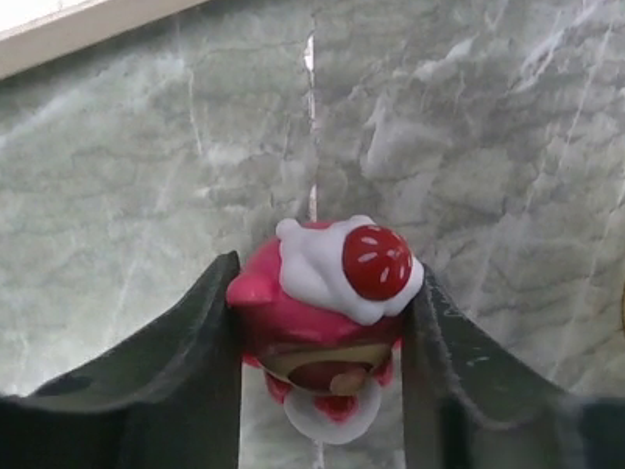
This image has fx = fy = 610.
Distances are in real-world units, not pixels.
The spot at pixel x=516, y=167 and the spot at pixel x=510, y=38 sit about 3.6 cm from each other.
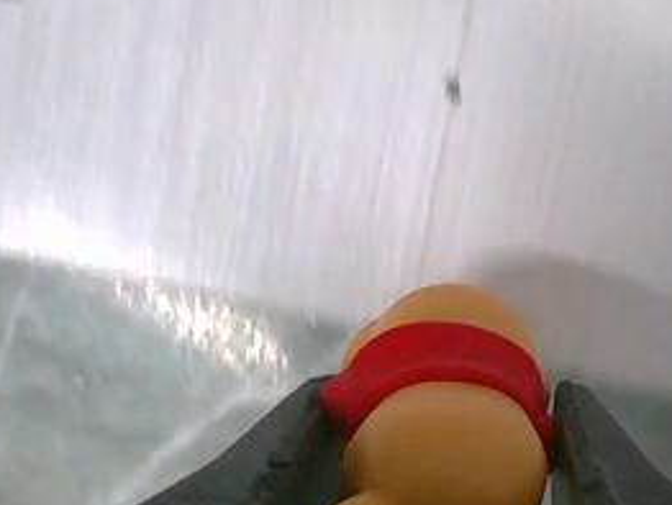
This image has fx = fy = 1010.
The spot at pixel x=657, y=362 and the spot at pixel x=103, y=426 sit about 14.3 cm from each other.
